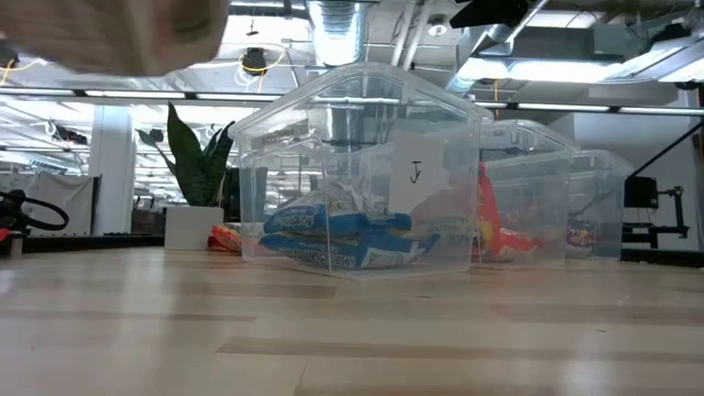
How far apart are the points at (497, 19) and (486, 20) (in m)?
0.014
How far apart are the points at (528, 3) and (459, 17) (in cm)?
9.0
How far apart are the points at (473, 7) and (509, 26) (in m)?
0.073
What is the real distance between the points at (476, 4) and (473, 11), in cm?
0.9
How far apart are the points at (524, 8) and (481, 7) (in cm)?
5.7
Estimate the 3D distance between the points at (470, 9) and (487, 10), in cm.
2.1
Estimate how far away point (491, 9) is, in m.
0.437
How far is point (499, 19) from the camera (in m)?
0.443
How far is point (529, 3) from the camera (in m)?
0.445
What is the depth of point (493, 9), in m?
0.437
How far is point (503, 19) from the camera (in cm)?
44.4
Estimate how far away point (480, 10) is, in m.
0.438
